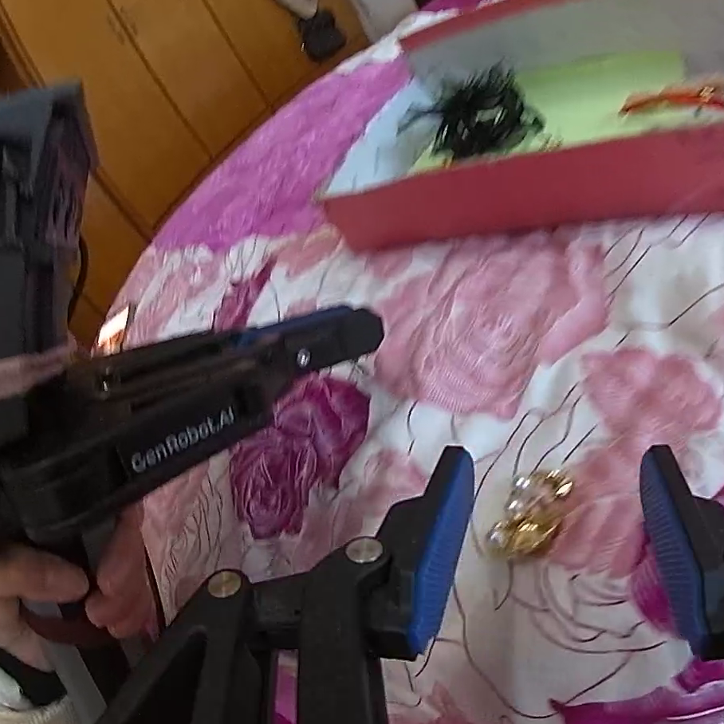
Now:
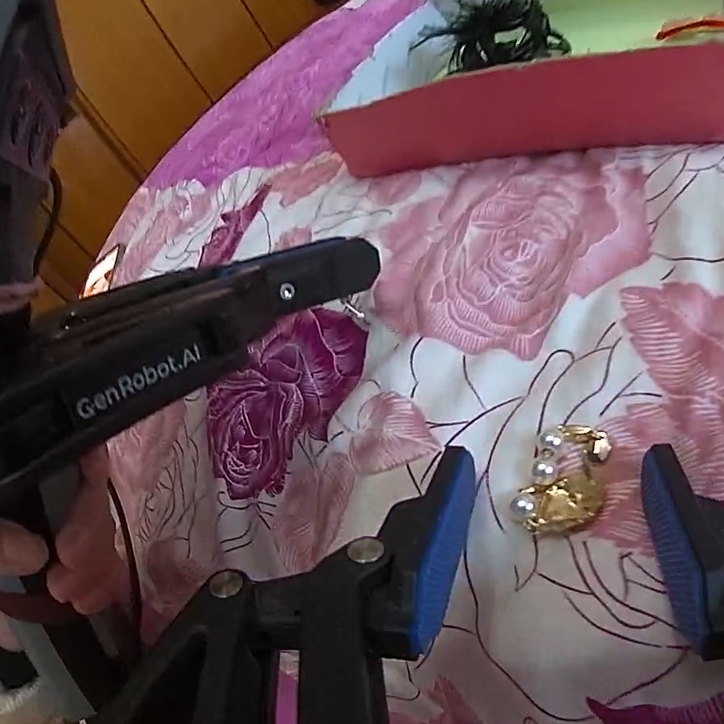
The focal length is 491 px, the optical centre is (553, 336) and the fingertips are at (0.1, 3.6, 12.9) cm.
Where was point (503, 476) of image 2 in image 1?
[483, 515]
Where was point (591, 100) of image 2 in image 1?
[558, 186]
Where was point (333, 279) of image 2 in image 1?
[342, 345]
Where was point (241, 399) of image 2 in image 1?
[261, 453]
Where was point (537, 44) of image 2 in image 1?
[513, 123]
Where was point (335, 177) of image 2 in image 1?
[335, 251]
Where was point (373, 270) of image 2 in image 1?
[377, 337]
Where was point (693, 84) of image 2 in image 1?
[645, 168]
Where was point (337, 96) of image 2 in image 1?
[334, 176]
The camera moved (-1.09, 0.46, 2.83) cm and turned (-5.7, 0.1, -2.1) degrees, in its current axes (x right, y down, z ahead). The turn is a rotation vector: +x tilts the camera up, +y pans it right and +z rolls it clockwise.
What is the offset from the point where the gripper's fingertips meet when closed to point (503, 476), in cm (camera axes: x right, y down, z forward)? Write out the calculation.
In image 1: (483, 515)
Lens distortion: too large to triangulate
Depth ≈ 12.6 cm
Right of the camera = (x - centre x) · depth / focal length = (503 - 553) · 12.6 / 491 = -1.3 cm
Down from the camera = (y - centre y) · depth / focal length = (476 - 336) · 12.6 / 491 = 3.6 cm
Offset = (right, down, depth) - fingertips = (-1.3, 3.6, 12.6) - (0.1, 3.6, 12.9) = (-1.4, 0.0, -0.3) cm
Between the fingers? yes
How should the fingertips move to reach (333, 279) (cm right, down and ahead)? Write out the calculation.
In image 1: (342, 345)
Lens distortion: too large to triangulate
Depth ≈ 14.3 cm
Right of the camera ≈ -6.9 cm
Down from the camera ≈ -1.8 cm
Offset = (right, down, depth) - fingertips = (-6.9, -1.8, 14.3) - (0.1, 3.6, 12.9) = (-7.0, -5.4, 1.4) cm
Between the fingers? no
